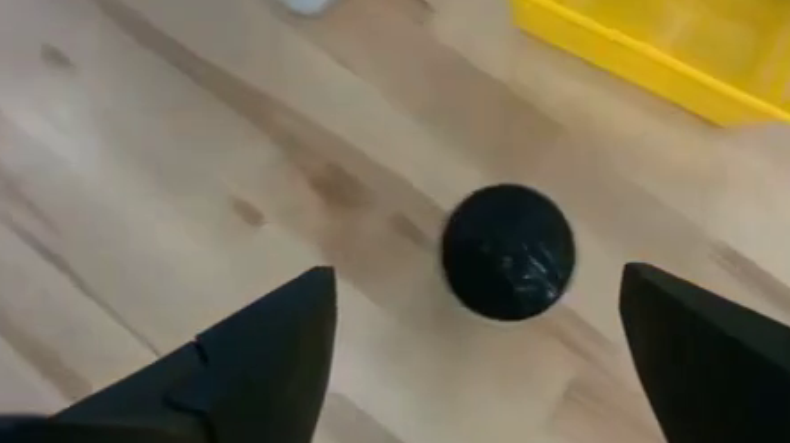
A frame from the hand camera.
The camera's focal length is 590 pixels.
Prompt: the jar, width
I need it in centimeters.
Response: 4.2

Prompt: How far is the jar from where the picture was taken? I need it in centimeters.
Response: 18.2

